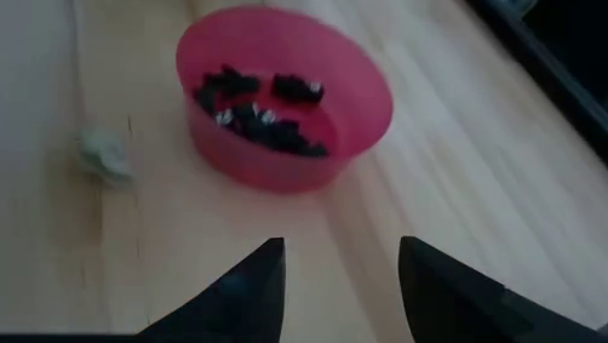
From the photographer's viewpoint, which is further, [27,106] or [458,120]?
[458,120]

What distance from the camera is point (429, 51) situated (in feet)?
1.194

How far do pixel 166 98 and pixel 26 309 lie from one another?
0.133 m

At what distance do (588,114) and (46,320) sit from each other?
421mm

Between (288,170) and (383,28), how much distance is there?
0.227 metres

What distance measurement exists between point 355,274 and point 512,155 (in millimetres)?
184

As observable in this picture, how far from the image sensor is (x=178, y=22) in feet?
0.931

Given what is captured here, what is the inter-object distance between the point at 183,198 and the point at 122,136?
1.97 inches

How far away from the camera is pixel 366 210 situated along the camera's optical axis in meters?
0.235

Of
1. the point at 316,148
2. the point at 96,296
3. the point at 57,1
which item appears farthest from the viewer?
the point at 57,1

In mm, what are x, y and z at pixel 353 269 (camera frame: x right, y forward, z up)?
(26, 209, -52)

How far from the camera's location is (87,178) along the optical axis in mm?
195

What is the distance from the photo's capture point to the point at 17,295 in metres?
0.157

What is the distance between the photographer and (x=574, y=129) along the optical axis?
36.0cm

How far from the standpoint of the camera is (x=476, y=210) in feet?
0.863

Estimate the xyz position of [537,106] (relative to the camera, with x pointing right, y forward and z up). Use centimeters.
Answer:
(21.5, 36.5, 6.0)

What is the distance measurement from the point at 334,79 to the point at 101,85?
14.2cm

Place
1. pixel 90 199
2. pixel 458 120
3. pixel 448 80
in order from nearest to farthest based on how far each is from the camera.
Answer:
pixel 90 199, pixel 458 120, pixel 448 80

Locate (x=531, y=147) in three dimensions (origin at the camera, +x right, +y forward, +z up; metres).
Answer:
(0.187, 0.325, 0.020)

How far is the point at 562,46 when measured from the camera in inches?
78.25

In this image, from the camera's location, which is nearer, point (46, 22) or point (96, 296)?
point (96, 296)

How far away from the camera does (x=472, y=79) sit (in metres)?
0.358

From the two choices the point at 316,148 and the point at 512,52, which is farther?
the point at 512,52
